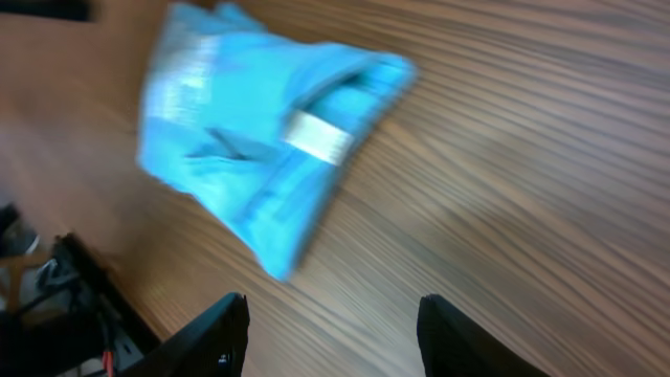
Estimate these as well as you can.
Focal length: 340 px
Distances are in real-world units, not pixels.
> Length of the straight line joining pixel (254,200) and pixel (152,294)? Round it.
24 cm
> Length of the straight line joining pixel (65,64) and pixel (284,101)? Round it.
42 cm
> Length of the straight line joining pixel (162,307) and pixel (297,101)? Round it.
32 cm
